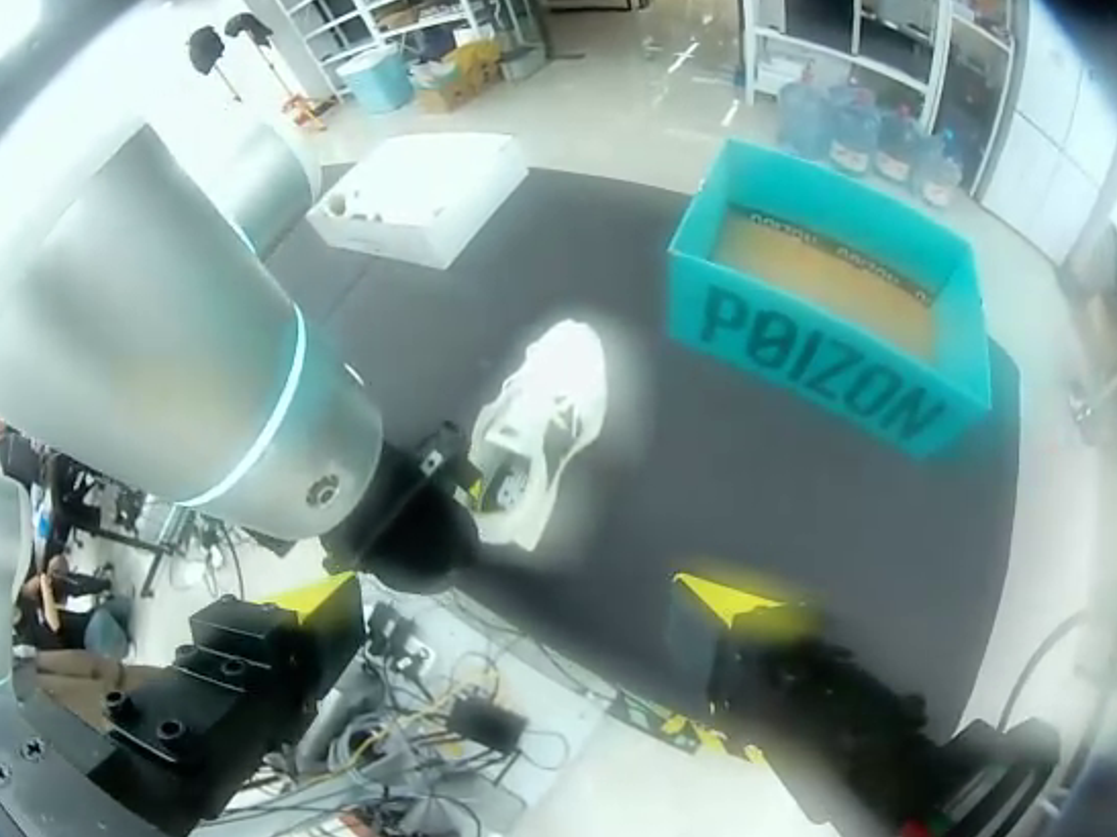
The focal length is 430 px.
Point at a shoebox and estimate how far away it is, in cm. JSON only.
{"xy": [832, 329], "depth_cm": 33.7}
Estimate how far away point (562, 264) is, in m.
0.633
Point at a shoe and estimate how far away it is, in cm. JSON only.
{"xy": [546, 423], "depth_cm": 44.2}
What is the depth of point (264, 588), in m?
1.423
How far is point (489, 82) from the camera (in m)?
2.585
